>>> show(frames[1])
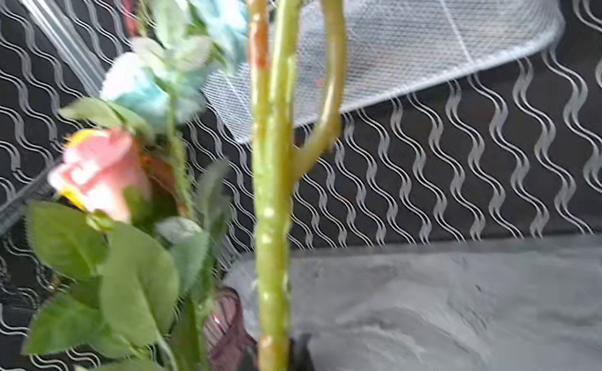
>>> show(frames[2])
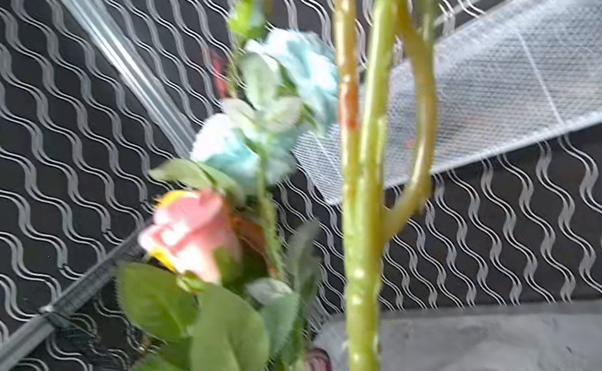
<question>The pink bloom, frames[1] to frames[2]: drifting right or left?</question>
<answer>Right</answer>
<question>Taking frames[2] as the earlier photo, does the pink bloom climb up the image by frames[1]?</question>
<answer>Yes</answer>
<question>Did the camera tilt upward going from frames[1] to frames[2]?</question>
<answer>Yes</answer>
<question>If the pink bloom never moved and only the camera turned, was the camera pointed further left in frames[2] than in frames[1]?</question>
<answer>Yes</answer>
